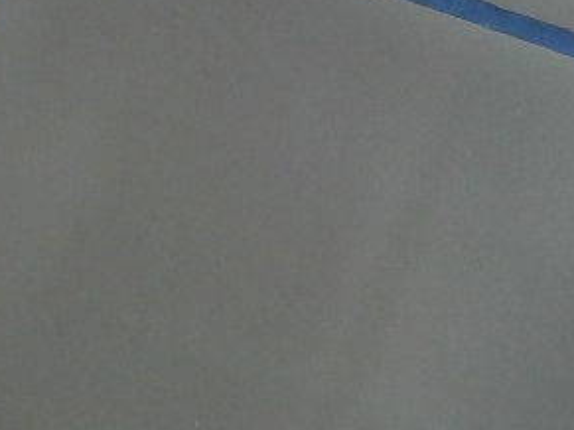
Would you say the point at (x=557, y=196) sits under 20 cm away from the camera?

no

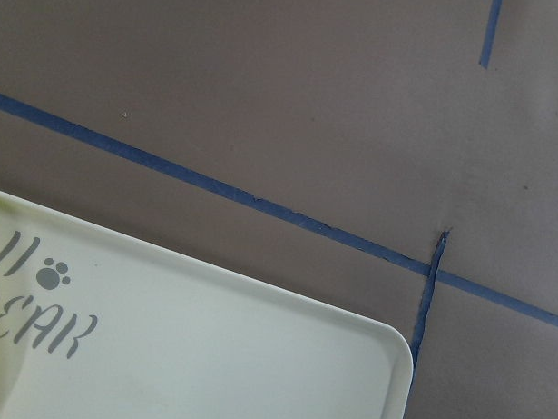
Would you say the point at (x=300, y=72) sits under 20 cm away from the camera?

no

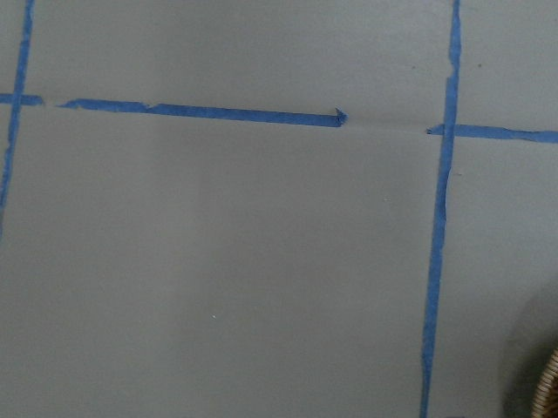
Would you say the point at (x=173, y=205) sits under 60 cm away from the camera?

yes

